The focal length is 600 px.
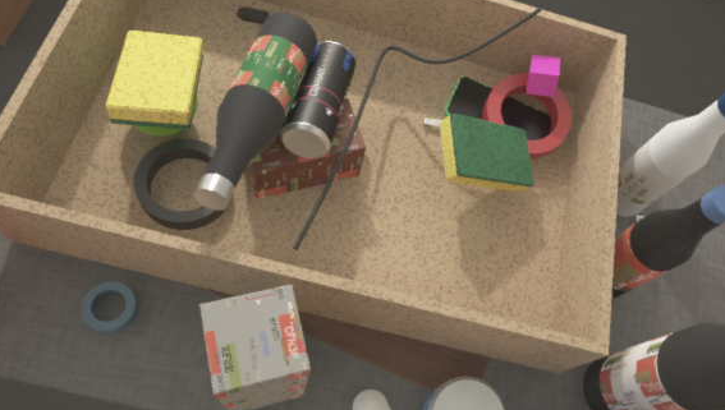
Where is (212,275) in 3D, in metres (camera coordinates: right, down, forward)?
(-0.145, 0.069, 0.605)

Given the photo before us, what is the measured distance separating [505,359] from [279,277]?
27.4cm

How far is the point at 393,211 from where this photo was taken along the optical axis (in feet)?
2.353

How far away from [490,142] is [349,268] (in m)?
0.216

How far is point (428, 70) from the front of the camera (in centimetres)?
80.5

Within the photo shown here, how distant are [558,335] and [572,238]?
174 millimetres

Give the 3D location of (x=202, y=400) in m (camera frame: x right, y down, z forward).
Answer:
(-0.157, 0.194, 0.615)

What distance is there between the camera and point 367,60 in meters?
0.799

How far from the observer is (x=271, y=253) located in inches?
26.76

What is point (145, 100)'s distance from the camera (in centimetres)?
60.1

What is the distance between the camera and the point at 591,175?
68.7 centimetres

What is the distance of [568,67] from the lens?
2.558 ft

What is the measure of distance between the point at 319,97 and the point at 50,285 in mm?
333

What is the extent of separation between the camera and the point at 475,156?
0.664 meters
